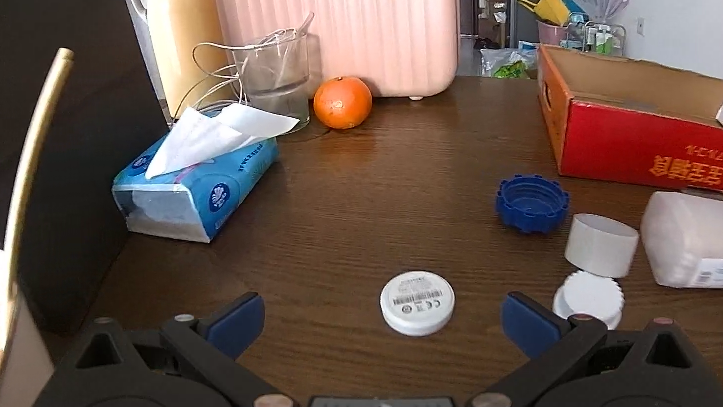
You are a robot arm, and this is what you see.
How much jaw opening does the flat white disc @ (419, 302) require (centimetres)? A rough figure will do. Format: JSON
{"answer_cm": 4}

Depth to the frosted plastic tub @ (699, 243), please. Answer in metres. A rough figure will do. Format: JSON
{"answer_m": 0.16}

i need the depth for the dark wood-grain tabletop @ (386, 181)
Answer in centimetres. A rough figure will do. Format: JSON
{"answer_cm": 31}

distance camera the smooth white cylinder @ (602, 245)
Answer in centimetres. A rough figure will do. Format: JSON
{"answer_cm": 18}

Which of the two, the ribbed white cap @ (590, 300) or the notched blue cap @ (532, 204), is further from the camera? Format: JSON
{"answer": "notched blue cap"}

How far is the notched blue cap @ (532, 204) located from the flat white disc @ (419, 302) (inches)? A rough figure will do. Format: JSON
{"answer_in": 4}

